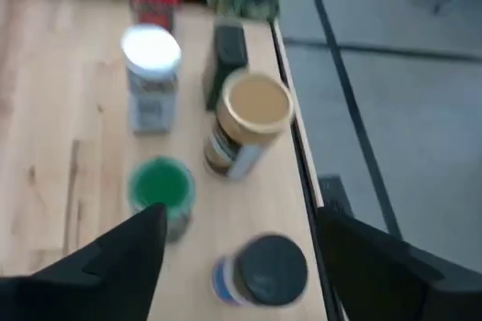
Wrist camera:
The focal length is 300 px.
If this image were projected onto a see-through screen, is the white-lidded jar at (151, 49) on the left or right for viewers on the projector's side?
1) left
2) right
1) left
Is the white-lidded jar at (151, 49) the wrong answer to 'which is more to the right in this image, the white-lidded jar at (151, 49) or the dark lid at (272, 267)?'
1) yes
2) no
1) yes
